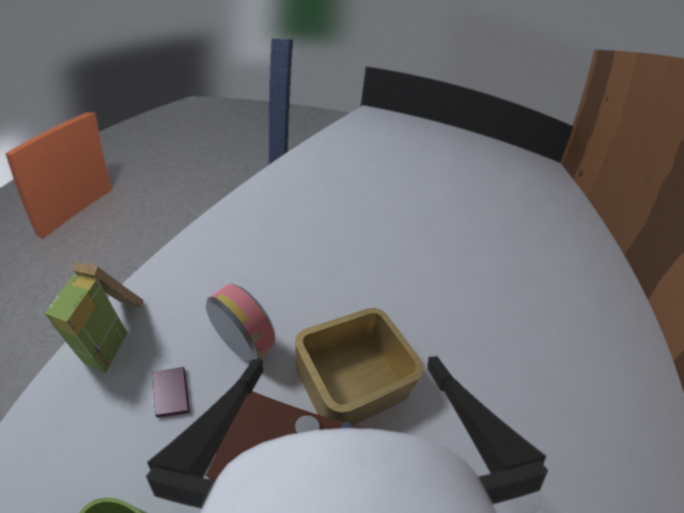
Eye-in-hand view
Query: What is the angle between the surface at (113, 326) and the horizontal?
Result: About 90 deg.
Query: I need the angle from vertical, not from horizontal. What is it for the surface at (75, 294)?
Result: About 90 deg.
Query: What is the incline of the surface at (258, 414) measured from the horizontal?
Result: About 0 deg.
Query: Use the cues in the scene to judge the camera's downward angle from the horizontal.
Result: About 39 deg.
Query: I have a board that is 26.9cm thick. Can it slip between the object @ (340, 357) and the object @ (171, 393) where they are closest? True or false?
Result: False.
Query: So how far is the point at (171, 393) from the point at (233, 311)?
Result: About 12.2cm.
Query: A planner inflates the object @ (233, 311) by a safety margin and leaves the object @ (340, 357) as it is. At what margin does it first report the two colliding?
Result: About 2.3cm.
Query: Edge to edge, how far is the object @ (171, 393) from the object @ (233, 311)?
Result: About 5.7cm.
